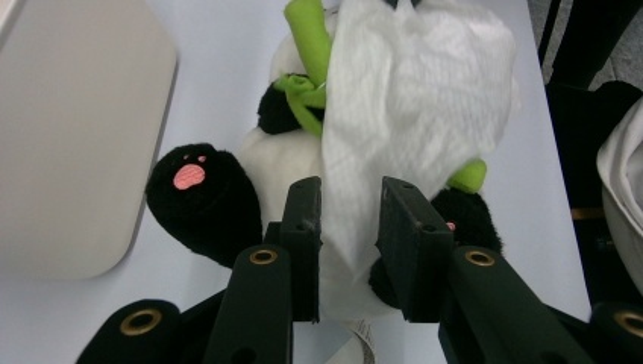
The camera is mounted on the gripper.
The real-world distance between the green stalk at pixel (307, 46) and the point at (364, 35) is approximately 0.026 m.
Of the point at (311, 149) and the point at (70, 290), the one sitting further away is the point at (70, 290).
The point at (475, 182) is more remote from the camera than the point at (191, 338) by 0.076 m.
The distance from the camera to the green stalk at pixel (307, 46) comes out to 0.146 m.
